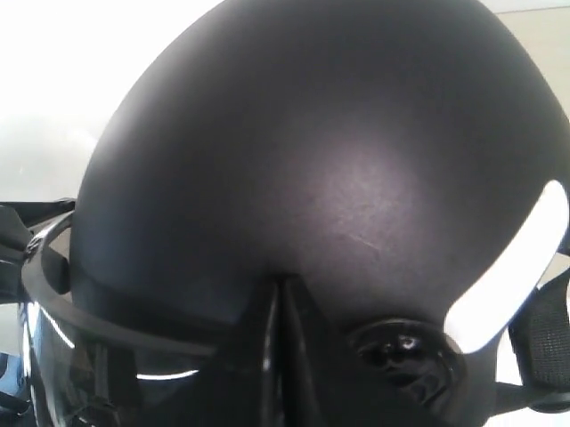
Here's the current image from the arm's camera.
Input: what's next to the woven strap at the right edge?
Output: The white strip on the dark domed object is next to it.
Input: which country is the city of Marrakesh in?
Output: Marrakesh is in Morocco.
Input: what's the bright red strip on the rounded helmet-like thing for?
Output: The strip isn't red, it's white, and I can't tell what it's for.
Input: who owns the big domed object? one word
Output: Unknown
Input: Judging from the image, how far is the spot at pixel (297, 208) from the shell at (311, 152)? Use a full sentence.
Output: Between the spot at pixel (297, 208) and the shell at (311, 152), the distance is 1.6 centimetres.
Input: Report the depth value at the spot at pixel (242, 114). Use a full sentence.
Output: The distance from the camera to the spot at pixel (242, 114) is 12.9 centimetres.
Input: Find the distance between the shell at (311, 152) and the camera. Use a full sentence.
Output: Relative to the camera, the shell at (311, 152) sits at a depth of 12.4 centimetres.
